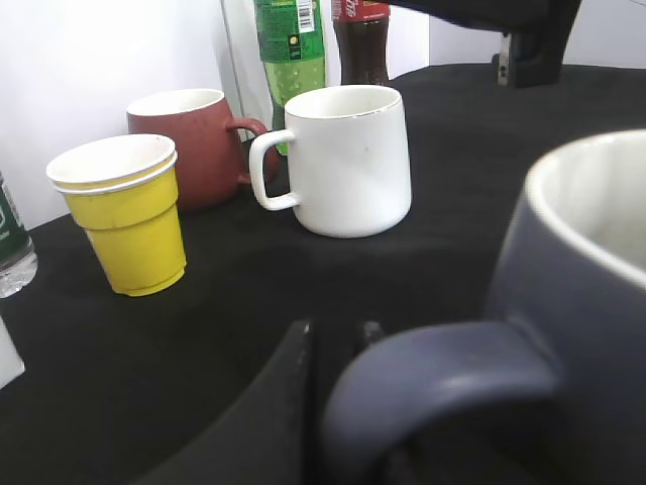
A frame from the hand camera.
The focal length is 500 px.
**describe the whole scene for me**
Several mugs, some nested yellow paper cups and a few drink bottles sit on a black surface in front of a white background. A blurry grey-blue mug is right up close to the camera, with dark gripper-like shapes near its handle. Another dark object reaches in from the top right.

**Could you estimate how far the yellow paper cup at (122, 212) is from the camera? I need it in centimeters.**
Close to 27.6 centimeters.

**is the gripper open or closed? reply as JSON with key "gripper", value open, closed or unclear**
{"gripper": "unclear"}

**Which is at a greater distance from the camera, the spot at (179, 350) or the spot at (167, 416)?**
That would be the spot at (179, 350).

**Between the spot at (182, 432) and the spot at (139, 267), what's closest to the camera?**
The spot at (182, 432) is closer.

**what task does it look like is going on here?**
It looks like the robot is reaching for or handling the grey-blue mug near its handle.

